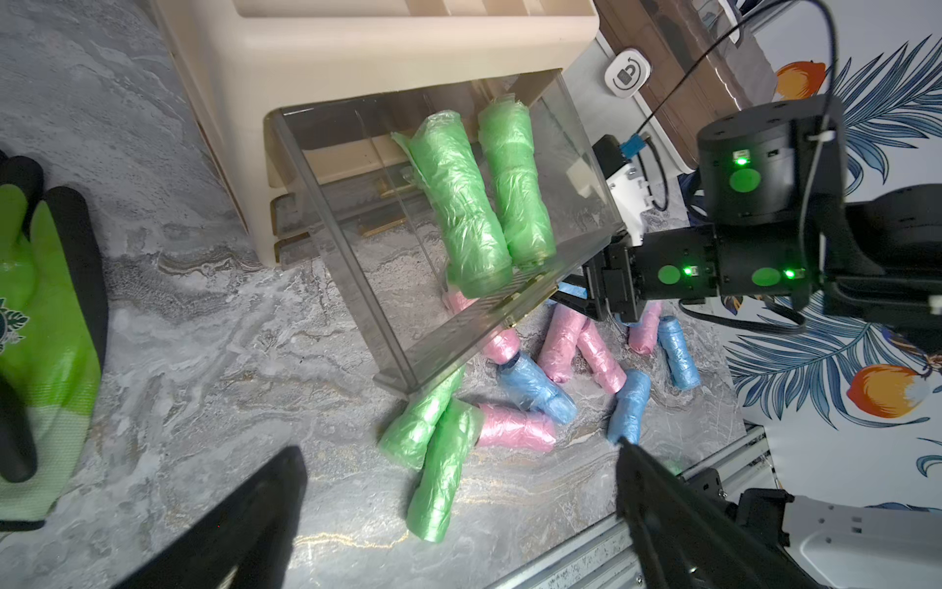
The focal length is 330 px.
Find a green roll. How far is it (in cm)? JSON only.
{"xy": [459, 426], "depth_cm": 33.2}
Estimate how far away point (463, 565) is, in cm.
34.3
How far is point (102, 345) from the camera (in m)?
0.246
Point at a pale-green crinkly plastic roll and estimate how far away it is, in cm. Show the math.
Location: (505, 133)
Edge pixels: (494, 186), (537, 178)
Size in the image = √((537 − 494)² + (186 − 178)²) = 44 px
True size ≈ 3.0 cm
Depth = focal length × true size ÷ size in the image = 330 × 3.0 ÷ 44 = 22.5 cm
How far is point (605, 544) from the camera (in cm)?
42.3
